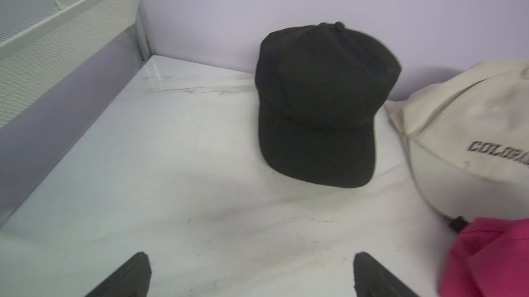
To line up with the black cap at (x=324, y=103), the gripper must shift right.
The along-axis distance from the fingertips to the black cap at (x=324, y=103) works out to 8.2 in.
